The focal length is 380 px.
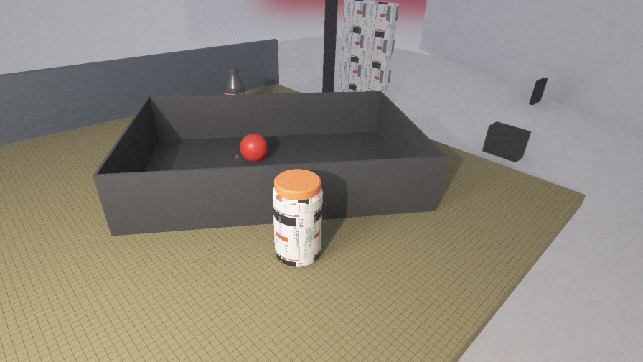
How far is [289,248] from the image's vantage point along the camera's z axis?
0.578m

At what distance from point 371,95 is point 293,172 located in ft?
1.738

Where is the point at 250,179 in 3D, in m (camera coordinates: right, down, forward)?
(-0.122, -0.003, 0.646)

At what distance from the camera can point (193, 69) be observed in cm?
121.8

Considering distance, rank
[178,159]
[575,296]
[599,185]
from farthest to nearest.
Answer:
[599,185] → [575,296] → [178,159]

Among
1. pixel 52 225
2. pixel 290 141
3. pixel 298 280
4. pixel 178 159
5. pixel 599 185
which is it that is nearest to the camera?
pixel 298 280

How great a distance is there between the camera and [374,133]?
107.1cm

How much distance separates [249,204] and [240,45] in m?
0.825

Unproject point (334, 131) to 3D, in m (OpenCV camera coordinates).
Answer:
(0.035, -0.138, 1.063)

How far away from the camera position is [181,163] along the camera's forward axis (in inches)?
34.84

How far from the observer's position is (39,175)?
823mm

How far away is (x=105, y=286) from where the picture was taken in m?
0.557

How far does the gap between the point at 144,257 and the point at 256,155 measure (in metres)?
0.347

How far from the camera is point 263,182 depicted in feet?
2.141

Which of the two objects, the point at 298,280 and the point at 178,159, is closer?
the point at 298,280

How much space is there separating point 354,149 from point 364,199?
297 millimetres

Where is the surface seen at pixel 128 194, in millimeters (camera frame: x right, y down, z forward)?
(-316, 22, 621)

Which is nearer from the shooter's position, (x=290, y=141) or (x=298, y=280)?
(x=298, y=280)

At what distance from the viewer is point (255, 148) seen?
0.865 meters

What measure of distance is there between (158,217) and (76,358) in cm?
24.8

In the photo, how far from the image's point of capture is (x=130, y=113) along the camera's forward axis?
113.4 centimetres

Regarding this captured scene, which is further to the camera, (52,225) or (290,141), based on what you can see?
(290,141)

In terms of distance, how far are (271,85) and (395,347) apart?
116.3 cm
